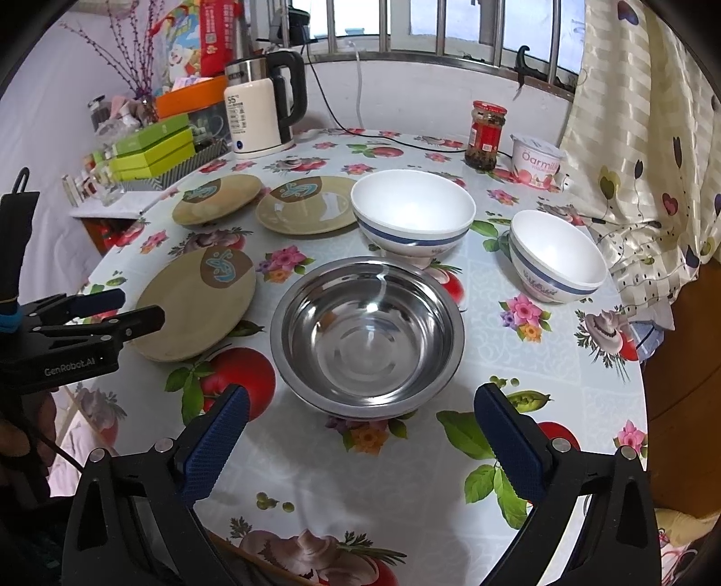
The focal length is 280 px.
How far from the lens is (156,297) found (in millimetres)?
246

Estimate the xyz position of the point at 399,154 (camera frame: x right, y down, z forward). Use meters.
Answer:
(0.077, -0.302, 0.488)

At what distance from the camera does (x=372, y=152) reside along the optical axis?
1.633ft

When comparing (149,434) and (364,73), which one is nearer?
(149,434)

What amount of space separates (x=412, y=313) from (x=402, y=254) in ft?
0.164

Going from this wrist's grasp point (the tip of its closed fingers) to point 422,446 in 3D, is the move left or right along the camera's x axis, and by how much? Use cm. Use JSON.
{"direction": "right", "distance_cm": 4.0}

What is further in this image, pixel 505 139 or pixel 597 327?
pixel 505 139

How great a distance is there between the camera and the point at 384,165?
44.3 cm

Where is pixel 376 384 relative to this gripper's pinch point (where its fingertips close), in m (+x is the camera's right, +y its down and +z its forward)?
(0.011, 0.019, 0.065)

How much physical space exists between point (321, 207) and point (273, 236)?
0.250 feet

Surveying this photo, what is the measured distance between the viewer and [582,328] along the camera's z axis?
0.711 feet

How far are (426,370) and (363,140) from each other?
55.8 centimetres

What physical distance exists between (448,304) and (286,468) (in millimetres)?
159

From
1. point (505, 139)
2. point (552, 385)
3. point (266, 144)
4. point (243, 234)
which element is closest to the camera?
point (552, 385)

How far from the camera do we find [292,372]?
0.162 m

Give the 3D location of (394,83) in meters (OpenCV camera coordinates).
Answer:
(0.086, -0.561, 0.527)

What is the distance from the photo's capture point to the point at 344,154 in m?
0.489

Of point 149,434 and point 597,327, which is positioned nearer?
point 149,434

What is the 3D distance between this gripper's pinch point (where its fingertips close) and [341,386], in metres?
0.068

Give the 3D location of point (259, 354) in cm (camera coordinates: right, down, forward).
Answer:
(-8.1, 3.9, 21.1)

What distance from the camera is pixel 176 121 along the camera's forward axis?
1.440ft

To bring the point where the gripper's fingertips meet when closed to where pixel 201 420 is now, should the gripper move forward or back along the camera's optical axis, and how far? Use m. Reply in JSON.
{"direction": "back", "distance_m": 0.052}

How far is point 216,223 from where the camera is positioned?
34.2 centimetres

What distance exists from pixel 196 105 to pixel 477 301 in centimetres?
79.6

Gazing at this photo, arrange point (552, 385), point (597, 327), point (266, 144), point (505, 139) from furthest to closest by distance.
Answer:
point (505, 139) > point (266, 144) > point (597, 327) > point (552, 385)

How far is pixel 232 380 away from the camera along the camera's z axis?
7.75 inches

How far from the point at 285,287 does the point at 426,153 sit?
0.438 meters
